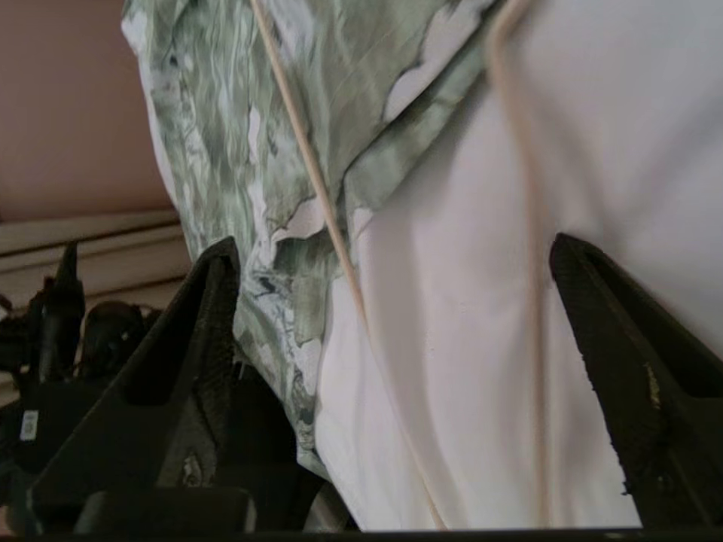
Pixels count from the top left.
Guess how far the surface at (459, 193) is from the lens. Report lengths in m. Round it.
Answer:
0.13 m.
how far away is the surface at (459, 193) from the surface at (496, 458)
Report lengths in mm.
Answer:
77 mm.
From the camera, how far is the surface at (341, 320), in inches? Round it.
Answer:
10 in.
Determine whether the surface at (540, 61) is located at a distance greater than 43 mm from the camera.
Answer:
Yep.
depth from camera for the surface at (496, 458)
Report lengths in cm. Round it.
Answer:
14 cm.
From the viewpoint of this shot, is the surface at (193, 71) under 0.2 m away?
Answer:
Nope.
